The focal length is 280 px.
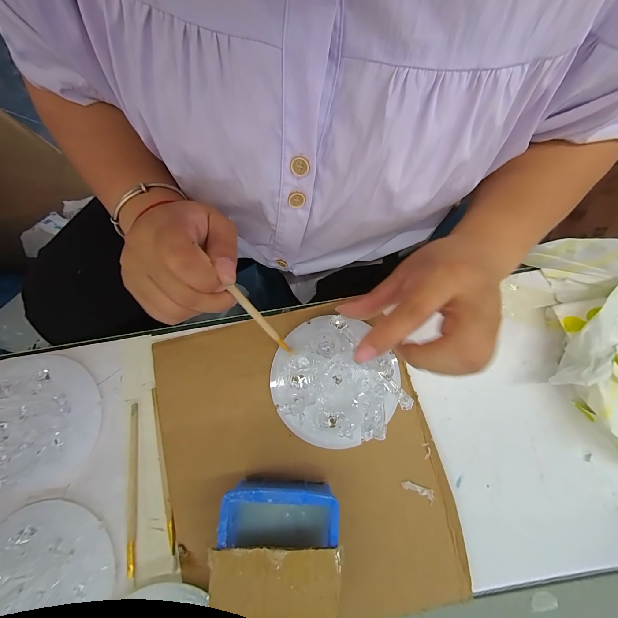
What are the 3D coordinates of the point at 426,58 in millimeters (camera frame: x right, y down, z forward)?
(62, -132, 149)

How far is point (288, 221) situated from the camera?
0.234 metres

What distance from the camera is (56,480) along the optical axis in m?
0.284

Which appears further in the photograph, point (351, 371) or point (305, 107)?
point (351, 371)

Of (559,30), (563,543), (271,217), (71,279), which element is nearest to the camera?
(559,30)

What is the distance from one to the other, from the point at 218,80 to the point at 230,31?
22mm

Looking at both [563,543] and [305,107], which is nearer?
[305,107]

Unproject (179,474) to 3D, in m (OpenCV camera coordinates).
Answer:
(-0.128, 0.164, 0.279)

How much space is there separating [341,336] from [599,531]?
30.7 centimetres

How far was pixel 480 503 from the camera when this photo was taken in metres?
0.276

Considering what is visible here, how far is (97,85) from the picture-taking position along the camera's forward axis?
20.3 cm

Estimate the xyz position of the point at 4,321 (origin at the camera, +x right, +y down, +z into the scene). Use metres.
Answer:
(-0.832, 0.034, 0.770)

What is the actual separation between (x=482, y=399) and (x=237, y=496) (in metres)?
0.256

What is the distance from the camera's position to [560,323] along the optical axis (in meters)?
0.292

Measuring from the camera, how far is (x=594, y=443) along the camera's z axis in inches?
11.16

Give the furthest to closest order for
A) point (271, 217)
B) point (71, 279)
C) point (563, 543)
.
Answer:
point (71, 279)
point (563, 543)
point (271, 217)

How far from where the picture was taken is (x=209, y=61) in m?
0.156

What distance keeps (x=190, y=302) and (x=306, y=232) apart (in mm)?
119

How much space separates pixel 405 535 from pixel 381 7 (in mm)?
392

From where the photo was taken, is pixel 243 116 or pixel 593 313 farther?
pixel 593 313

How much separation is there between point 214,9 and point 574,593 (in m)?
0.522

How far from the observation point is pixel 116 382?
30.4 centimetres

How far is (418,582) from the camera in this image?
26.1cm
